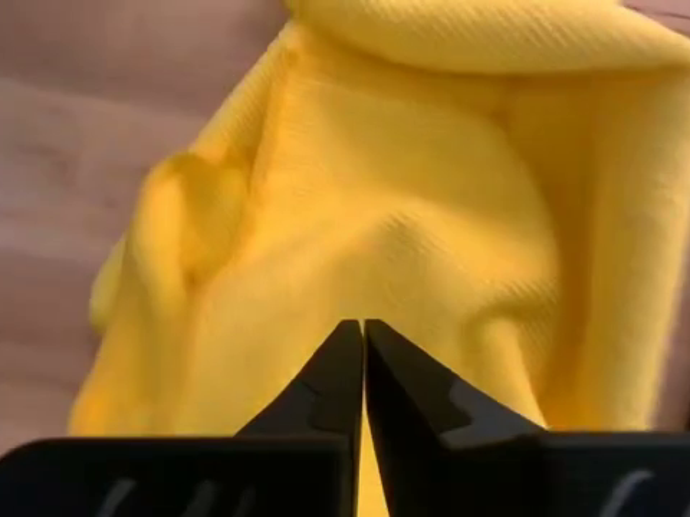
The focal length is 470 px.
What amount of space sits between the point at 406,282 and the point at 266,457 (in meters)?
0.12

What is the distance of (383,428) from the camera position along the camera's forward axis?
0.09 m

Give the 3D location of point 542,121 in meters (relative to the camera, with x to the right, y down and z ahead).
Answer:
(0.067, -0.046, 0.161)

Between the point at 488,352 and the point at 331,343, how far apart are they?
0.09m

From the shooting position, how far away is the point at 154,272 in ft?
0.48

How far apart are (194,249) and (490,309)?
0.332ft

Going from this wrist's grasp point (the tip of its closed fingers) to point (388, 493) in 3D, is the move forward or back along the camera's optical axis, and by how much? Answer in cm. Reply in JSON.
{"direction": "back", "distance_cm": 2.7}

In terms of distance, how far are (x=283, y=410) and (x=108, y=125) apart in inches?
5.41

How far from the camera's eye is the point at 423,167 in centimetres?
16.2

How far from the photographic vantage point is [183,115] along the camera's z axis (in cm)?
16.0

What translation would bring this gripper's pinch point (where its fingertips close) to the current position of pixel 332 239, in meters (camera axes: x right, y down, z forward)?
(-0.009, -0.025, 0.046)

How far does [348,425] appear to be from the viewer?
0.06 m

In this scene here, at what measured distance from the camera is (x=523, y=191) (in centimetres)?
16.5

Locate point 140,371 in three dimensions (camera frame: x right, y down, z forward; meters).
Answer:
(-0.068, 0.038, 0.152)

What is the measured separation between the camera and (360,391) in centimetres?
7.1

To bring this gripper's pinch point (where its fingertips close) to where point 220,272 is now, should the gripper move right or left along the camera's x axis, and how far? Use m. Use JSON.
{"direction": "left", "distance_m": 0.047}

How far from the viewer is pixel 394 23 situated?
142 millimetres

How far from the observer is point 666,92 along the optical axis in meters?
0.14

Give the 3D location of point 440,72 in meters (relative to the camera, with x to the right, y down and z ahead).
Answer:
(0.032, -0.062, 0.158)

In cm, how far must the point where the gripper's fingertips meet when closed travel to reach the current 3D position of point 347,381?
3.6

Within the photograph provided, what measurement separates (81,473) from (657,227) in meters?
0.17

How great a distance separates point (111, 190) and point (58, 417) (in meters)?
0.09
